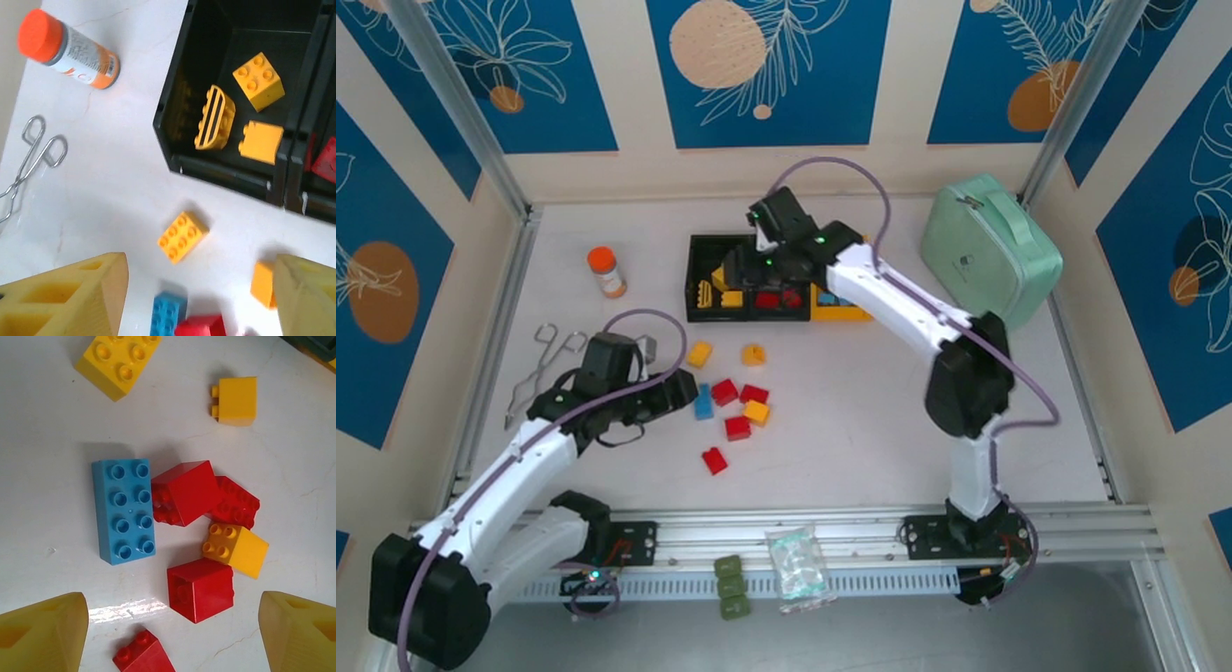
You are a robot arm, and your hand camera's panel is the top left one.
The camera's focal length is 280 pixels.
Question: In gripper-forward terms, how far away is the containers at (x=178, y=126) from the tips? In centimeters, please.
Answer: Around 18.5 cm forward.

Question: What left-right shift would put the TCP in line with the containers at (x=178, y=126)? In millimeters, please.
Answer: Probably 21 mm left.

